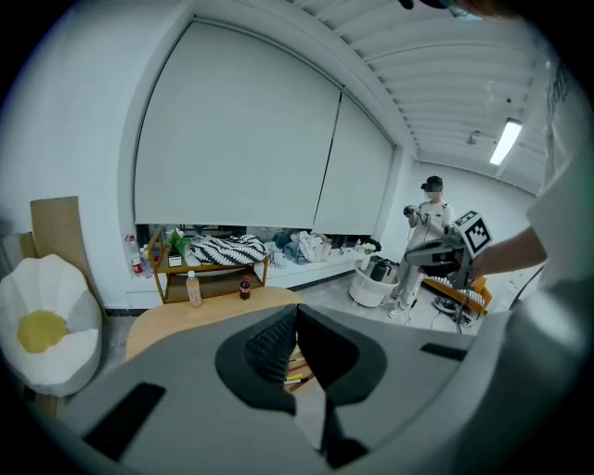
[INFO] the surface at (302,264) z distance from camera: 157.4 centimeters.
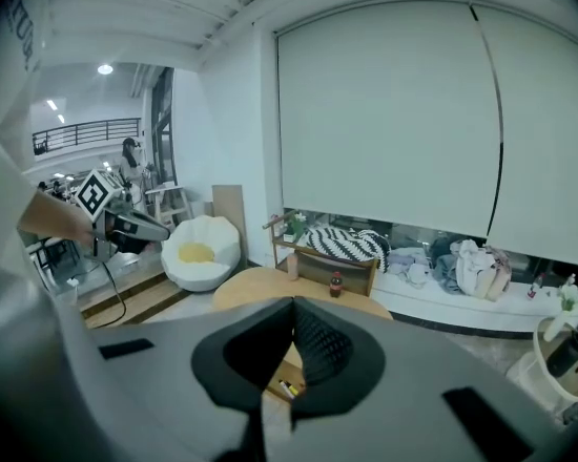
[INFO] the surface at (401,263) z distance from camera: 104.1 centimeters.
